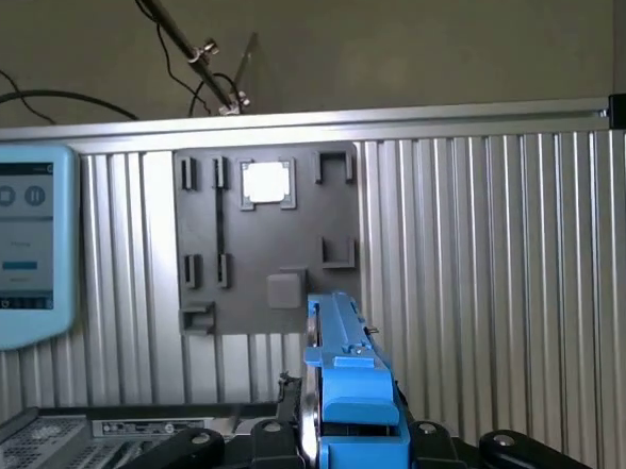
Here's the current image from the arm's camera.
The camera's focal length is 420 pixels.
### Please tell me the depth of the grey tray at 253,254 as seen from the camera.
48.2 centimeters

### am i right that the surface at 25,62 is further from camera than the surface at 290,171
yep

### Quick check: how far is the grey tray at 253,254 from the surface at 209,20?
113.3 centimeters

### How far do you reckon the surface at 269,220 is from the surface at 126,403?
27.8 centimeters

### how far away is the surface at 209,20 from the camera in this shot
132.7 centimeters

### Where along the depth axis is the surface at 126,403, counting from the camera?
48.9 centimeters

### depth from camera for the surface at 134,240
48.7 centimeters

